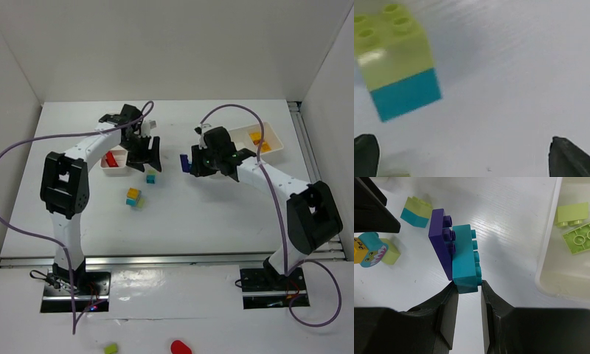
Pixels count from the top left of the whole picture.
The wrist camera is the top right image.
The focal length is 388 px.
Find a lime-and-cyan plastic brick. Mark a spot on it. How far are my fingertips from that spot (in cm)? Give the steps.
Where the fingertips would meet: at (456, 145), depth ~ 14.9 cm
Lime-and-cyan plastic brick: at (391, 59), depth ~ 16.5 cm
Ahead = object depth - fingertip depth = 16.5 - 14.9 = 1.6 cm
Right of the fingertips ~ -2.8 cm
Down from the fingertips ~ -3.5 cm
Total distance = sqrt(ahead**2 + right**2 + down**2) = sqrt(1.6**2 + (-2.8)**2 + (-3.5)**2) = 4.8 cm
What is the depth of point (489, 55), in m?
0.227
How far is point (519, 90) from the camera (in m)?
0.254
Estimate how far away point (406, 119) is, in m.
0.227
